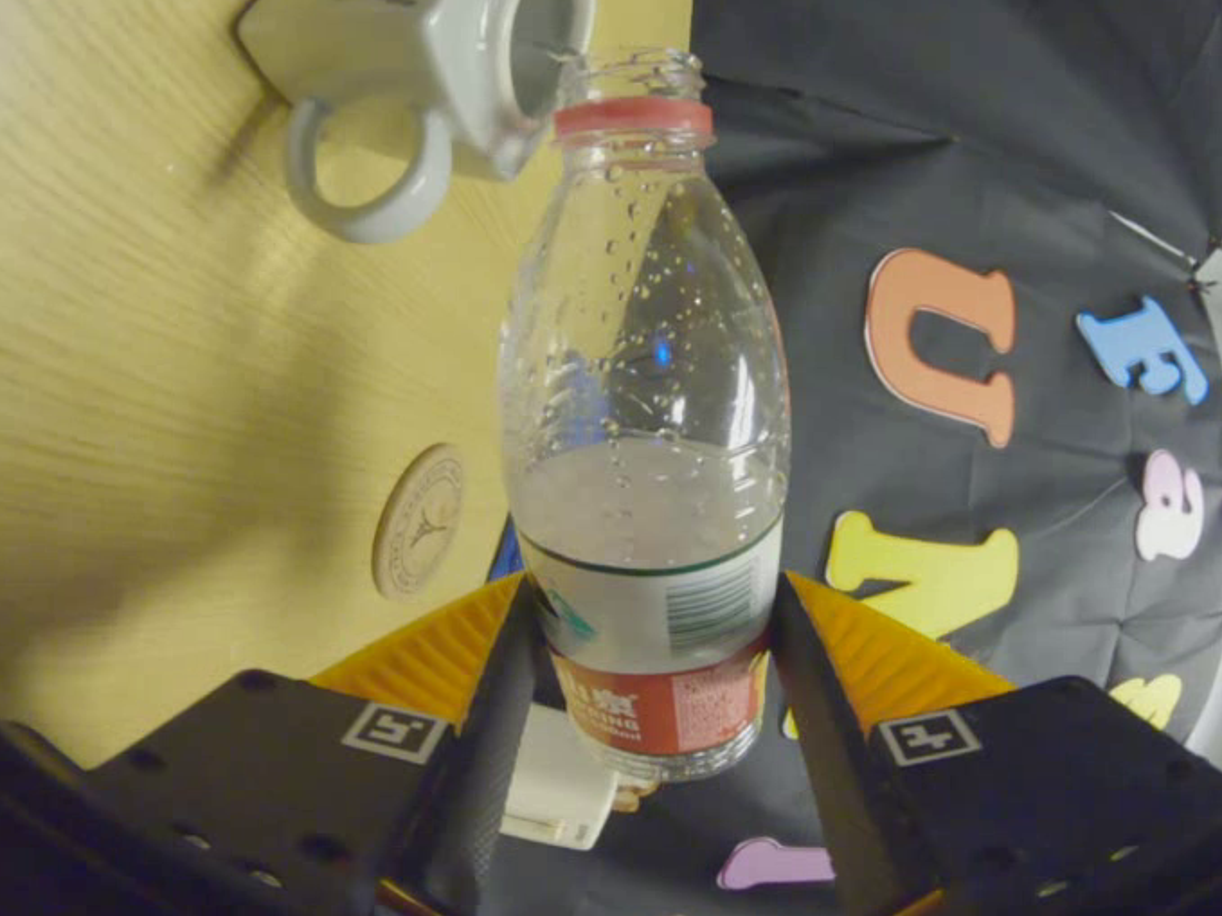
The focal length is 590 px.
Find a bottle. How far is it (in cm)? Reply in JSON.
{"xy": [646, 422], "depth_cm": 10.5}
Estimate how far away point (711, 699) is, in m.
0.122
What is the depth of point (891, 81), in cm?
75.4
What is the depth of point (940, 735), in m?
0.067
